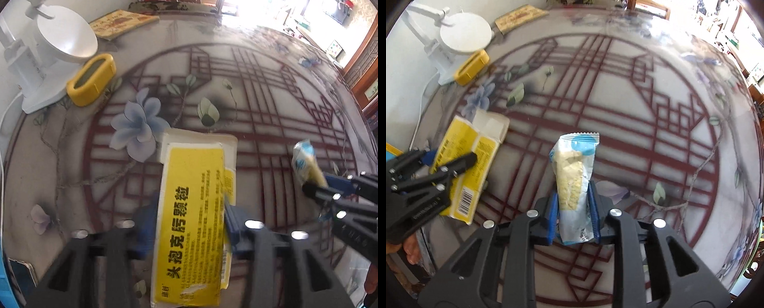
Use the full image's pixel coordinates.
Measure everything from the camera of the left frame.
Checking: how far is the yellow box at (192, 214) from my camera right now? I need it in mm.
Roughly 90 mm.
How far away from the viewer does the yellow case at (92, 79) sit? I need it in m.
Roughly 0.158 m.
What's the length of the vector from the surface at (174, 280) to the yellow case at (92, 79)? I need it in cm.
Roughly 22.3 cm.
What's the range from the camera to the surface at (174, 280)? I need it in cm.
Roughly 7.2 cm.
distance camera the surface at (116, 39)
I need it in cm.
Roughly 25.0 cm.
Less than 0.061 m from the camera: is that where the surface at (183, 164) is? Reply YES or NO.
NO.
